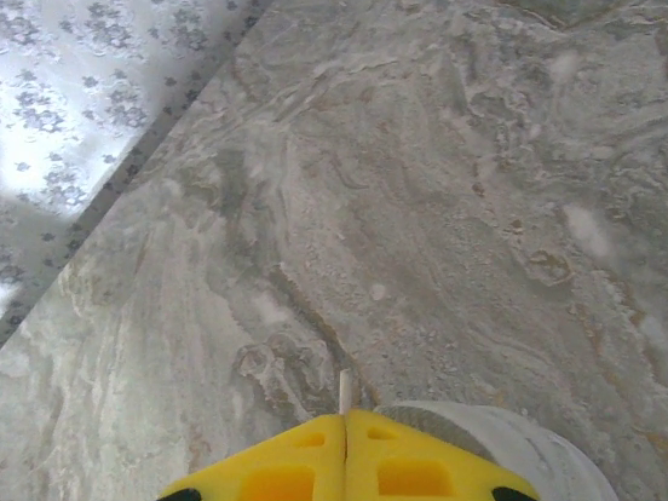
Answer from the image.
distance camera to the spot at pixel 68,90:
50 centimeters
farther of the spot at pixel 159,163 and the spot at pixel 661,197:
The spot at pixel 159,163
the spot at pixel 148,57 distance from viewpoint:
54 centimeters
the spot at pixel 125,107-the spot at pixel 472,108 closer to camera:
The spot at pixel 472,108
lens-to-spot at pixel 562,145 distance:
25 centimeters
point-to-point distance the spot at pixel 68,90–the spot at pixel 159,163:
12 centimeters
